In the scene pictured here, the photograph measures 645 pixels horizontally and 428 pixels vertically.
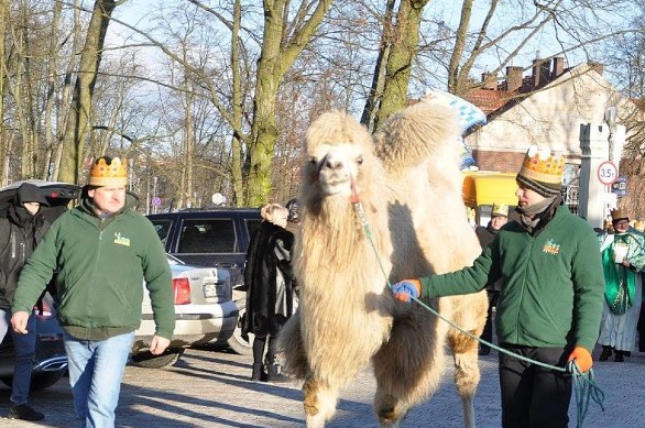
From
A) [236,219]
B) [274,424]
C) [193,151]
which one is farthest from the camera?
[193,151]

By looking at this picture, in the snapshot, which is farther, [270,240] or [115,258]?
[270,240]

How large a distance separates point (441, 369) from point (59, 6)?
57.7 ft

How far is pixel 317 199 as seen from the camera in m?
7.97

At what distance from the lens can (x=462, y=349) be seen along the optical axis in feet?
32.1

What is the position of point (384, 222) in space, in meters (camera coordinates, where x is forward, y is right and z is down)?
(8.30, 0.40, 0.06)

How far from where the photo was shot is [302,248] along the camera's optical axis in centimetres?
810

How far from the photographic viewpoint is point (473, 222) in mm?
29610

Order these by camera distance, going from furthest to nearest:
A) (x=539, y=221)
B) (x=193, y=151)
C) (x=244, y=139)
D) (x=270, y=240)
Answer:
(x=193, y=151)
(x=244, y=139)
(x=270, y=240)
(x=539, y=221)

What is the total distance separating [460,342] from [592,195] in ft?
56.3

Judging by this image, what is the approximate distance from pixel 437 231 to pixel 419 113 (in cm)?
103

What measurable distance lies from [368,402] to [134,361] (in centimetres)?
398

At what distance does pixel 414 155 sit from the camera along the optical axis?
9.69m

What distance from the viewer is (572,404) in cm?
1286

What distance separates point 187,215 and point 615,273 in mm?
6150

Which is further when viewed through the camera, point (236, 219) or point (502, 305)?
point (236, 219)

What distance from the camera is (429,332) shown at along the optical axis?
8.53m

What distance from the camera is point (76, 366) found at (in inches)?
300

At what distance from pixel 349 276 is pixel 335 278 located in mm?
89

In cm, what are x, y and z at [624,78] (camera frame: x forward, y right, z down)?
(5278, 1232, -552)

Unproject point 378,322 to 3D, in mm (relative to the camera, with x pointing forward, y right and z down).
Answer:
(8122, 347, 681)

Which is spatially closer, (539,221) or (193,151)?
(539,221)

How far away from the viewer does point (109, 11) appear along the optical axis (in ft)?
77.4
